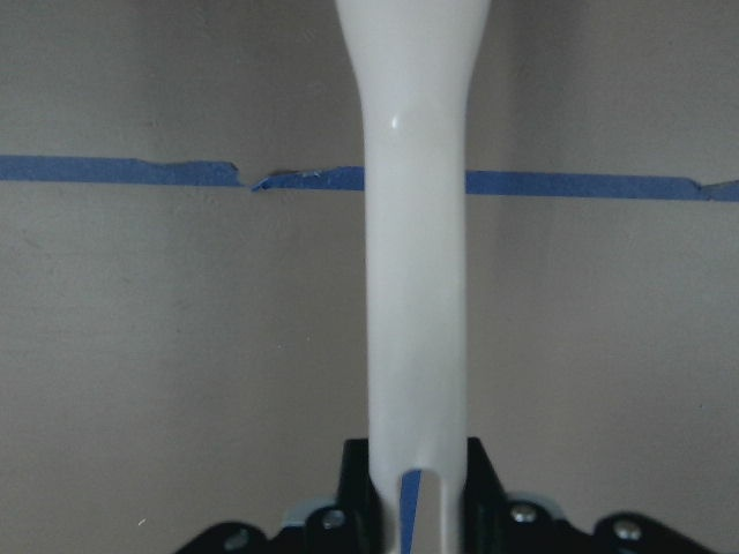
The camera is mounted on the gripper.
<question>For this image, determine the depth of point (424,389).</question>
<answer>12.3 centimeters</answer>
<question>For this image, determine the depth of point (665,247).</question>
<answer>23.7 centimeters</answer>
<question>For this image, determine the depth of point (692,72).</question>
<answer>20.4 centimeters</answer>
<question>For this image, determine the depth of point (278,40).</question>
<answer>19.2 centimeters</answer>
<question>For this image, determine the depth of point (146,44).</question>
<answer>19.0 centimeters</answer>
